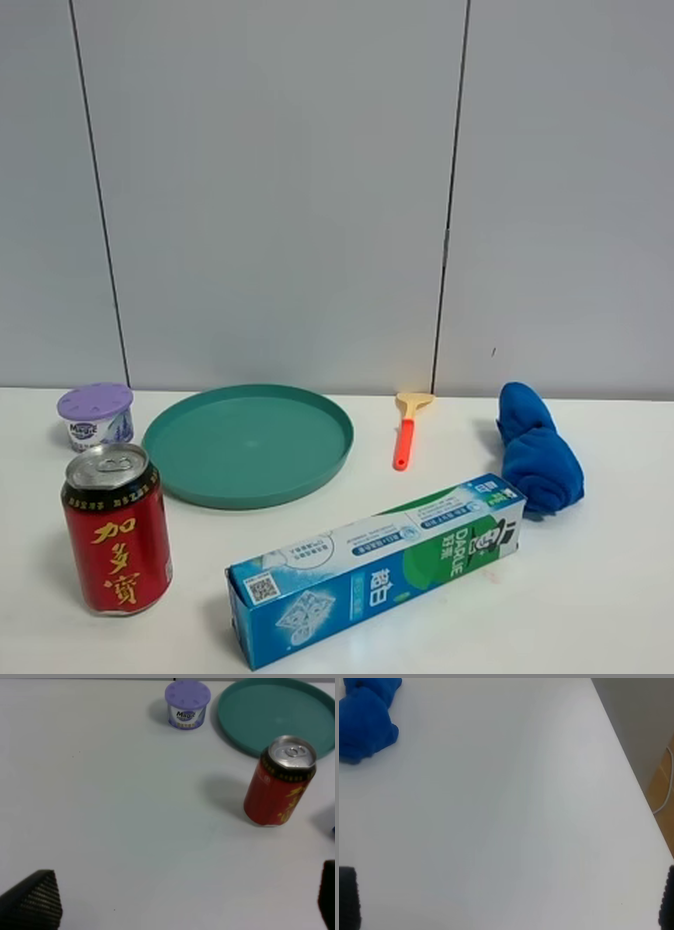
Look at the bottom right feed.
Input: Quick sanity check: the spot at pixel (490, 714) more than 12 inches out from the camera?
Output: Yes
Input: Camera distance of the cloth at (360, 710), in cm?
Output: Roughly 45.8 centimeters
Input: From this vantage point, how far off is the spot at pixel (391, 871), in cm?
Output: Roughly 39.6 centimeters
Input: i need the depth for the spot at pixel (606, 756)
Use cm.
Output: Roughly 48.5 centimeters
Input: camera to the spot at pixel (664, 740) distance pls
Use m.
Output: Roughly 1.097 meters
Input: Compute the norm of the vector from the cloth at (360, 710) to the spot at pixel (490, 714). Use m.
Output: Roughly 0.165 meters
